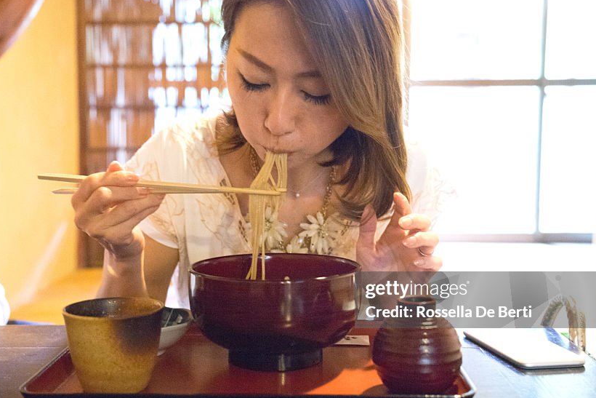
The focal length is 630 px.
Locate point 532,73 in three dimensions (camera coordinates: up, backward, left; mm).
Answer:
(1034, -5232, -1929)

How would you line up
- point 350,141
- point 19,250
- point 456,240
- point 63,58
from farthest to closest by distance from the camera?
1. point 456,240
2. point 63,58
3. point 19,250
4. point 350,141

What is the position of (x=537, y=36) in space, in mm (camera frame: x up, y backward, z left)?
(1339, -5242, -1971)

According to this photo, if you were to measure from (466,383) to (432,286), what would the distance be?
0.48 meters

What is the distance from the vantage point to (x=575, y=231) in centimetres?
541

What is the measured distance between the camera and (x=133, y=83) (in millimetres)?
4739

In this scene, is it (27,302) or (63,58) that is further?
(63,58)

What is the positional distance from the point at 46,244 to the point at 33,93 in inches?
39.4

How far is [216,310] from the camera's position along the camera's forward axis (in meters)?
0.79

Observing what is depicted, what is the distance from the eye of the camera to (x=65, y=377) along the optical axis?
813 millimetres

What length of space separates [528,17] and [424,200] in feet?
14.3

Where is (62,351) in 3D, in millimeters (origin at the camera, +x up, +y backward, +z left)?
(-220, -889, 341)

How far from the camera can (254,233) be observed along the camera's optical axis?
1.04 m

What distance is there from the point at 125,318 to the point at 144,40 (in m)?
4.32

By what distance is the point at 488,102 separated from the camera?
531 centimetres

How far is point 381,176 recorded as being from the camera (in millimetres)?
1403

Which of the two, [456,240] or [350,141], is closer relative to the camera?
[350,141]

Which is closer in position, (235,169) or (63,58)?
(235,169)

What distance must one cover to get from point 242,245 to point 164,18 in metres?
3.64

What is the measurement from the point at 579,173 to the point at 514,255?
1.15 meters

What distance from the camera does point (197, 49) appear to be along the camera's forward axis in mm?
4704

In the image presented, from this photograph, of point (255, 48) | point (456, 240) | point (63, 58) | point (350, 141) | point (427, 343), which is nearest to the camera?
point (427, 343)

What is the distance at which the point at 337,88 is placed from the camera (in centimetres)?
108
